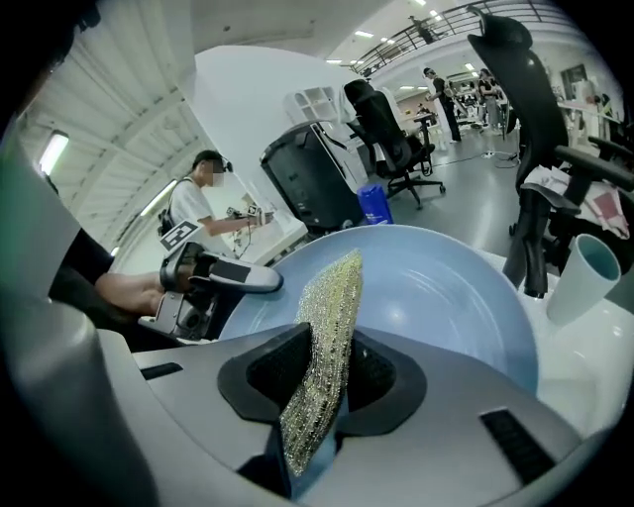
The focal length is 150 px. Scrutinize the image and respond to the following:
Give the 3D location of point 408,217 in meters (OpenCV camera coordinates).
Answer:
(0.706, -0.298, 1.159)

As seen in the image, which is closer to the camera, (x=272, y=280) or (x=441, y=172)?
(x=272, y=280)

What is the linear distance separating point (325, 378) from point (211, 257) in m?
0.167

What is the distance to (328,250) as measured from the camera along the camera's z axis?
179 millimetres

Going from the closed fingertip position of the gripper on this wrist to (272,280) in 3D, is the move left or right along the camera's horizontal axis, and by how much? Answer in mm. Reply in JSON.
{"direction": "left", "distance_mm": 48}

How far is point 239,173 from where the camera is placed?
1212 mm

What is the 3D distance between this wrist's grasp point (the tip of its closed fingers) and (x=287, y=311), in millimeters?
69

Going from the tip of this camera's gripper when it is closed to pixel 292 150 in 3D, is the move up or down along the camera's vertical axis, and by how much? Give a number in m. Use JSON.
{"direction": "up", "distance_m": 0.835}

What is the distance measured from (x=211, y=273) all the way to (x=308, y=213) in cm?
135.1

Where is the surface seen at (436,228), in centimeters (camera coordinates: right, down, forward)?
(80.6, -17.6, 93.6)

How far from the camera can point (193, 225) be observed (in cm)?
16.5

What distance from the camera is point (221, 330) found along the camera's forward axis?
160 mm

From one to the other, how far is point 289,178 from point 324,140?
0.442 meters

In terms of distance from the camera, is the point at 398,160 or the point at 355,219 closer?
the point at 398,160

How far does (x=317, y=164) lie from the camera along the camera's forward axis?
1104mm

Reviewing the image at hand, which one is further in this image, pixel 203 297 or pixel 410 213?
pixel 410 213

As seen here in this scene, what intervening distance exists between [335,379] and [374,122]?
134.1 centimetres

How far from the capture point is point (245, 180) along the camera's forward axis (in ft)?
4.122

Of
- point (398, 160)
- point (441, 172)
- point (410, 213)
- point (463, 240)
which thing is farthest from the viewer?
point (441, 172)

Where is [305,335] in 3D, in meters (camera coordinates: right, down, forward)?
(-0.013, 0.053, 0.088)

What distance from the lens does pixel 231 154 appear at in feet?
3.680

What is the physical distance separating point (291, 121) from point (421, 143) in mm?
2075

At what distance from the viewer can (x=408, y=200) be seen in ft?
4.325

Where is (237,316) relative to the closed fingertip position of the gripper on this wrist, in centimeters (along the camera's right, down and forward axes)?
(-9.5, 2.1, 4.4)

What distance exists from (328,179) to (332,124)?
56.1 cm

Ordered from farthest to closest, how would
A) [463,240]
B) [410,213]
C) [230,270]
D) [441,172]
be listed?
[441,172] → [410,213] → [463,240] → [230,270]

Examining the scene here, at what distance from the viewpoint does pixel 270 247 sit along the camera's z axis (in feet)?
2.490
